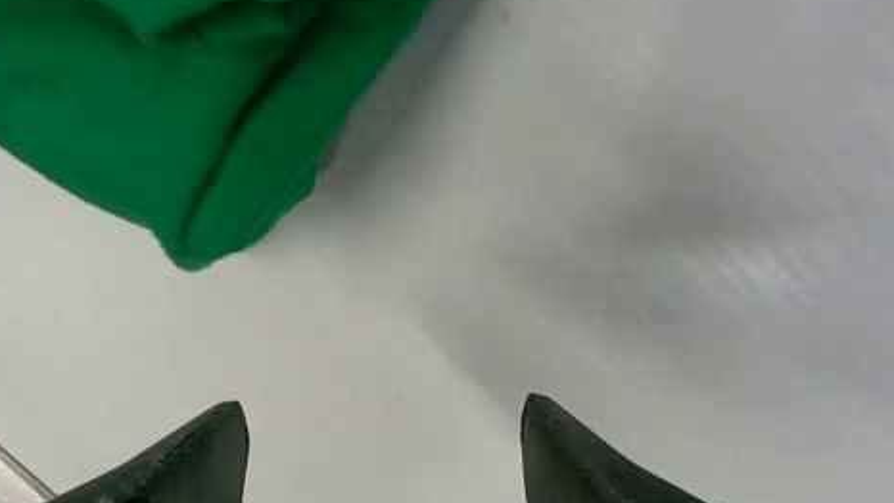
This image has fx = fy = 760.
How far are you from the green t-shirt at 179,22? Measure from the fingertips.

Right now, the green t-shirt at 179,22 is 3 inches from the gripper tips.

